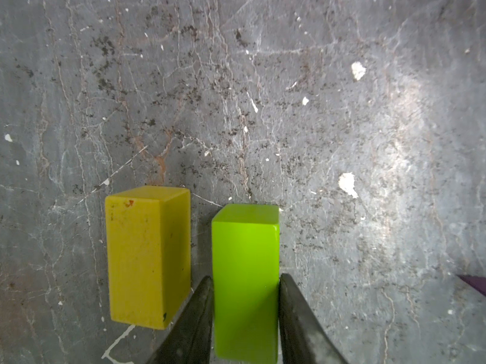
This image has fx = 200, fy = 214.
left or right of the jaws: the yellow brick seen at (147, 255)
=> Left.
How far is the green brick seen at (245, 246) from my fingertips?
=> 2.6 cm.
